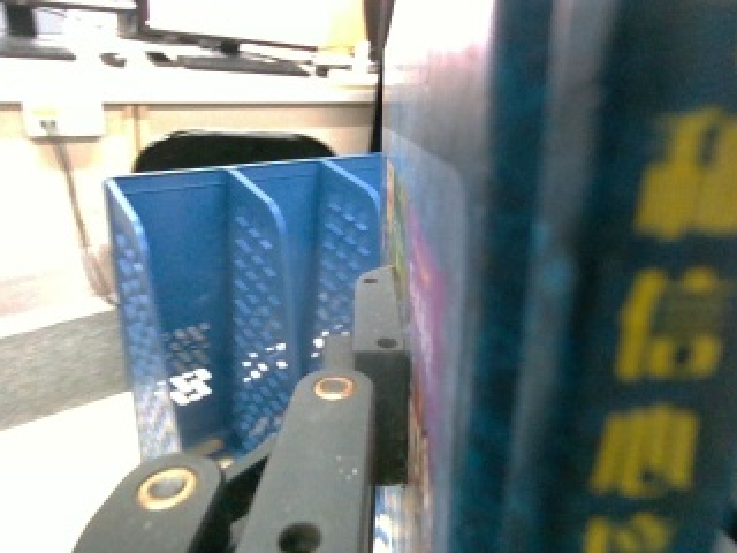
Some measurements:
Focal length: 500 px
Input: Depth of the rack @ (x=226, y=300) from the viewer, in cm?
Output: Around 42.2 centimeters.
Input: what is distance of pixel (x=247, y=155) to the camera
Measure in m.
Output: Maybe 1.084 meters.
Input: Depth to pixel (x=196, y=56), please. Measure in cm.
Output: Approximately 171.6 centimeters.
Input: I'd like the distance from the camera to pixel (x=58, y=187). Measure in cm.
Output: The camera is 137.7 centimeters from pixel (x=58, y=187).
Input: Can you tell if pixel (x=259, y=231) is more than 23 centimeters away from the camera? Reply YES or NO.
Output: YES.
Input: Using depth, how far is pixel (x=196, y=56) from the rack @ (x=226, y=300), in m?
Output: They're about 1.583 meters apart.
